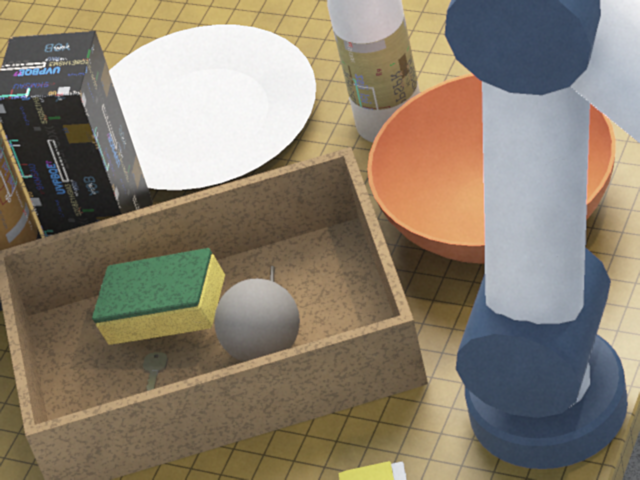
Prompt: How far should the jaws open to grab the ball near [256, 319]? Tell me briefly.
Response: About 7 cm.

Prompt: how long is the sponge near [159, 296]
Tell me briefly.
Response: Approximately 10 cm.

Prompt: I'd like the distance from the camera to the sponge near [159, 296]. Tell me briefly.
Response: Close to 176 cm.

